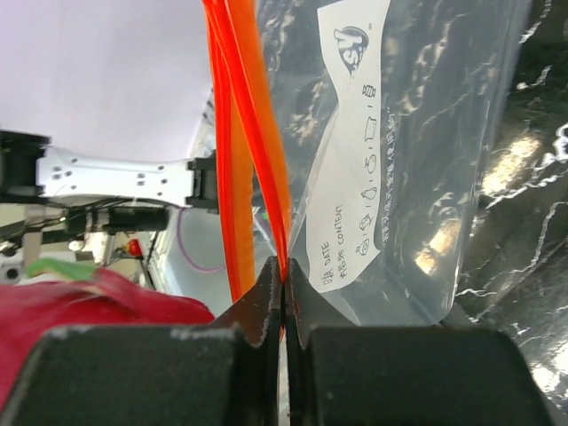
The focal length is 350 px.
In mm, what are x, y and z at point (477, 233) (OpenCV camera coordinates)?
(186, 17, 338)

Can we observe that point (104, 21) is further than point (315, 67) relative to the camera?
Yes

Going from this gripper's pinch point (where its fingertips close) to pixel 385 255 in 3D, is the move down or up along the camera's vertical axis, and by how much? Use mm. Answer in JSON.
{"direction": "down", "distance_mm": 27}

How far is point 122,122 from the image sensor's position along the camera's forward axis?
69.3 centimetres

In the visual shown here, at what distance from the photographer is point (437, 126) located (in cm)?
36.9

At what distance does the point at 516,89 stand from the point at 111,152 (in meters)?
0.706

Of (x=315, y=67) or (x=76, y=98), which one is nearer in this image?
(x=315, y=67)

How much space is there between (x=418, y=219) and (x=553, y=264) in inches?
5.06

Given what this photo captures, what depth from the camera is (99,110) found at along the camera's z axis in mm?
655

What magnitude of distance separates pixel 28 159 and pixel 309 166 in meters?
0.365

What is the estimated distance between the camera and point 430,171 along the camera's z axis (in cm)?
37.4

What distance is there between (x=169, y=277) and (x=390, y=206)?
687 millimetres

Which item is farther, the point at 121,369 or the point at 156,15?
the point at 156,15

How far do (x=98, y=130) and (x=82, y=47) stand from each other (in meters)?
0.155

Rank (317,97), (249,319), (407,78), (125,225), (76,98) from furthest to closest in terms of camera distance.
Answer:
1. (125,225)
2. (76,98)
3. (317,97)
4. (407,78)
5. (249,319)

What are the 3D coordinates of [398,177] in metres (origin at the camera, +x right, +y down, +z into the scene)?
(0.129, -0.045, 0.403)

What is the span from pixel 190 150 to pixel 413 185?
0.572 metres

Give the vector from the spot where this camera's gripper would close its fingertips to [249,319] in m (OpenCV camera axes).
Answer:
(-0.007, 0.005, -0.067)

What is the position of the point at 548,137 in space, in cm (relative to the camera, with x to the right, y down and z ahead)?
(22.3, -6.8, 29.4)

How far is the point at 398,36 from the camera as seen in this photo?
40.3 cm

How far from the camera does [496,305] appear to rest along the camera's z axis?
0.324 meters

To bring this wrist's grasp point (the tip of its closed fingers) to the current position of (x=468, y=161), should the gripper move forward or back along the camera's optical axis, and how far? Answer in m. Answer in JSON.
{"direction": "forward", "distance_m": 0.195}

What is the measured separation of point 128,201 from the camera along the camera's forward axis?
2.701ft

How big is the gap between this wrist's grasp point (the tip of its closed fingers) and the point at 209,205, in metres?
0.327

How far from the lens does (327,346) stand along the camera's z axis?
4.0 centimetres

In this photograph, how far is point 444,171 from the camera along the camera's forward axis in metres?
0.363

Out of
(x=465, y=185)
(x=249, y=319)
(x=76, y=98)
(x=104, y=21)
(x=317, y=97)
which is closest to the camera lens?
(x=249, y=319)
